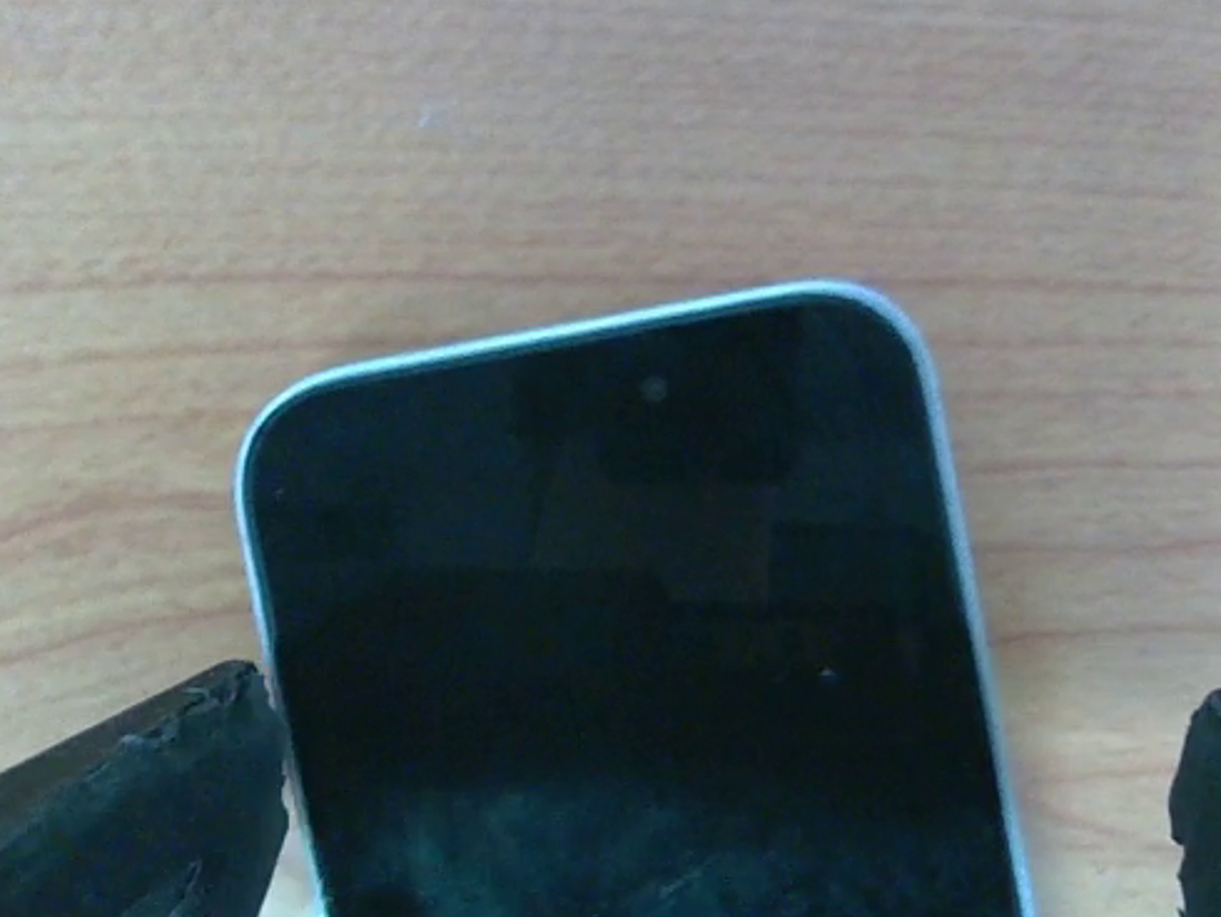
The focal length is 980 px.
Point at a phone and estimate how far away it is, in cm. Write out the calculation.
Position in the image: (651, 639)
Endpoints: (292, 749), (981, 621)
Size in the image = sqrt((981 - 292)^2 + (749 - 621)^2) = 701 px
Actual size: about 7.3 cm
Depth = focal length * actual size / size in the image = 980 * 7.3 / 701 = 10.2 cm
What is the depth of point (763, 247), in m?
0.109
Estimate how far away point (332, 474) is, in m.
0.098
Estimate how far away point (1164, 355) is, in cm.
11.3
